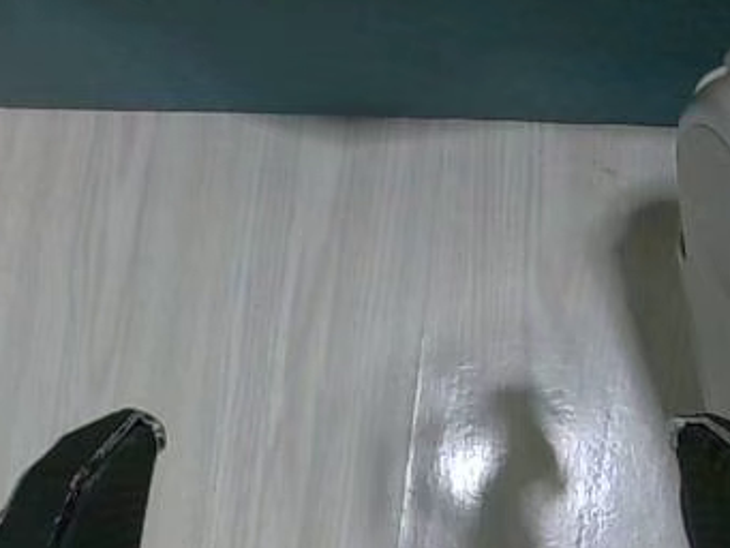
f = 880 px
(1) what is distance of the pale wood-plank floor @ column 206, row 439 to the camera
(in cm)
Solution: 50.7 cm
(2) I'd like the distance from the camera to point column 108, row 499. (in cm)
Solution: 8.8 cm
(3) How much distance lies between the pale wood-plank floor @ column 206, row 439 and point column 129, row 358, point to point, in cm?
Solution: 7.2 cm
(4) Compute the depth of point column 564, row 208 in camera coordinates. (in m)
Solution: 0.503 m
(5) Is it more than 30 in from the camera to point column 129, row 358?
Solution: nope
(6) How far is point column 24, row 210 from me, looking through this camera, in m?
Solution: 0.570 m
